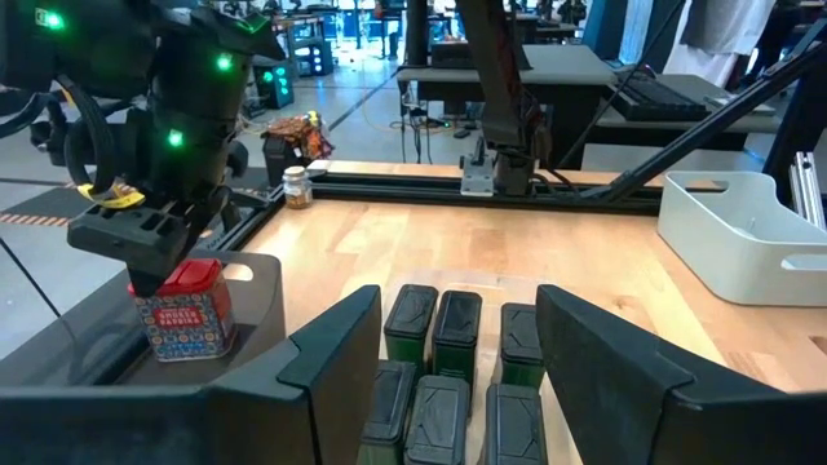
To open up space between the gripper and the red lid, which way should the gripper move sideways? Answer: Right.
In the image, should the red lid move up or down to reach the container at 434,444? Answer: Down.
Which direction, right or left, would a robot push the red lid to get it to the container at 434,444? Answer: Right.
In camera depth, does carrying the container at 434,444 to the red lid take it farther from the lens or closer to the lens? Answer: Farther.
